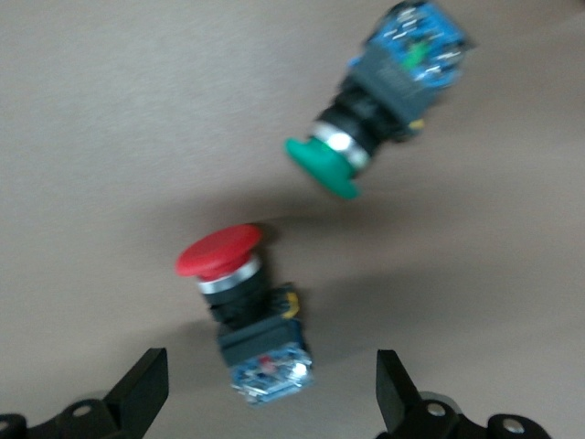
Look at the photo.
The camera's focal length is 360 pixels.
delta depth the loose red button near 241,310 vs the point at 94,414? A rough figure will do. 2 in
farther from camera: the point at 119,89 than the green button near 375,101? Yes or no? yes
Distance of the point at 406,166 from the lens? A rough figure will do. 7 in
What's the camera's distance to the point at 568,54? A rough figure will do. 6 in
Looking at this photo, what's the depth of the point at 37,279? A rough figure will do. 7 in
